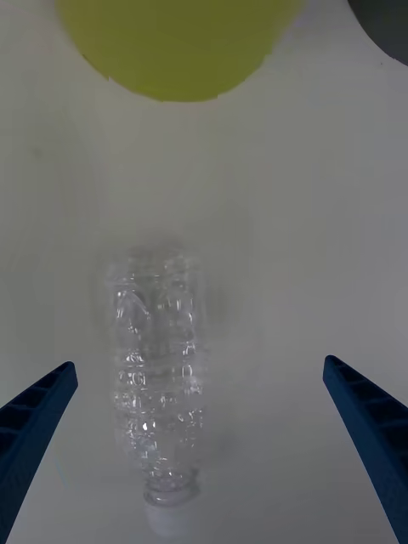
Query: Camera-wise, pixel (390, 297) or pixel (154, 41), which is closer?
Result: pixel (154, 41)
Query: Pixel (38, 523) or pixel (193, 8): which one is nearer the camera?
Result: pixel (193, 8)
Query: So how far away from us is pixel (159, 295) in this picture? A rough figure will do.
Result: 9 inches
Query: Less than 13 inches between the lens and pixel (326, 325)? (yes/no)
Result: yes
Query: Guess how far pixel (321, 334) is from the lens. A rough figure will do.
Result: 10 inches
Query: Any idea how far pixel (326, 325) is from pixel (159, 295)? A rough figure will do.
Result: 5 inches
